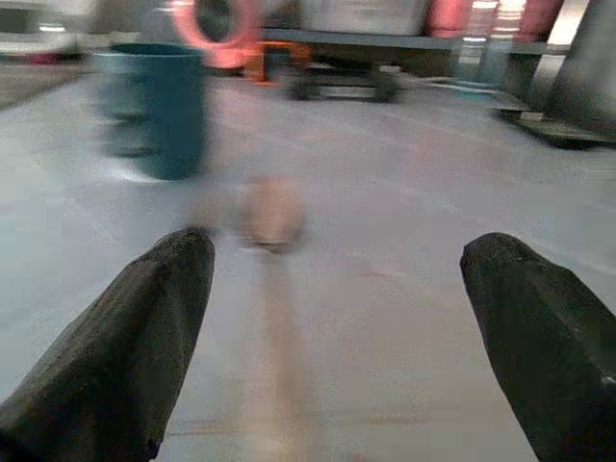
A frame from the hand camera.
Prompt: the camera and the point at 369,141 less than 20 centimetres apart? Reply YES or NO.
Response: NO

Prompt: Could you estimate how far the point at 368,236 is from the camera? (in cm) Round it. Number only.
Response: 24

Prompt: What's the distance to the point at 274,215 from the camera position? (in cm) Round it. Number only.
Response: 23

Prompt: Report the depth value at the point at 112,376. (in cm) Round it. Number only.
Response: 6

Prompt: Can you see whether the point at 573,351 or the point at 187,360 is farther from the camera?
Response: point at 187,360

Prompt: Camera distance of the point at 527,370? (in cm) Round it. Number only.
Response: 7

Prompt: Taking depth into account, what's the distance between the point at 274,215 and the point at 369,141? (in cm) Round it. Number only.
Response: 22

